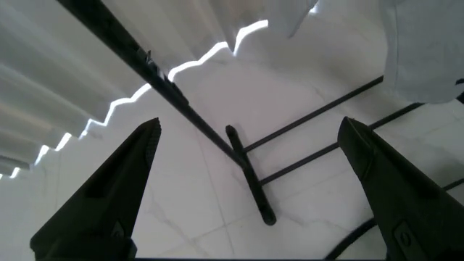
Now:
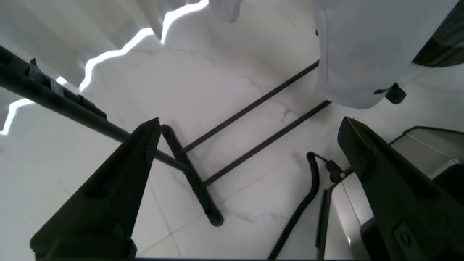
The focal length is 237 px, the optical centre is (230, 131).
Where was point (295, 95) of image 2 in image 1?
[361, 105]
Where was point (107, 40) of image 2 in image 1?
[189, 52]
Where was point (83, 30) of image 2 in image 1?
[171, 43]
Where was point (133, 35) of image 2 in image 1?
[210, 47]
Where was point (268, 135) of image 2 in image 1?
[329, 143]
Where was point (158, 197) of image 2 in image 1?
[217, 190]
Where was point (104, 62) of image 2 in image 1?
[184, 71]
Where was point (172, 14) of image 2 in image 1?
[245, 30]
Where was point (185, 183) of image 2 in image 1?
[243, 181]
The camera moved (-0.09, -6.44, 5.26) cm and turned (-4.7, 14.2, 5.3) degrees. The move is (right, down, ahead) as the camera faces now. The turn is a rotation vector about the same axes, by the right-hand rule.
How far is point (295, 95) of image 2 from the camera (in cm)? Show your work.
In image 1: (361, 105)
Lens distortion: small
Corrected for the turn = (361, 105) rotated by (4.7, -14.2, -5.3) degrees = (290, 80)
Disparity in y = 80 - 95 = -15 px
Pixels from centre = 80 - 131 = -51 px
Depth = (focal length × move down - pixels from centre × move ahead) / disparity = (237 × (-6.44) - (-51) × 5.26) / (-15) = (-1526.28 - (-268.26)) / (-15) = -1258.02 / (-15) = 83.9 cm
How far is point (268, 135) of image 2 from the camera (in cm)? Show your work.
In image 1: (329, 143)
Lens distortion: small
Corrected for the turn = (329, 143) rotated by (4.7, -14.2, -5.3) degrees = (265, 117)
Disparity in y = 117 - 135 = -18 px
Pixels from centre = 117 - 131 = -14 px
Depth = (focal length × move down - pixels from centre × move ahead) / disparity = (237 × (-6.44) - (-14) × 5.26) / (-18) = (-1526.28 - (-73.64)) / (-18) = -1452.64 / (-18) = 80.7 cm
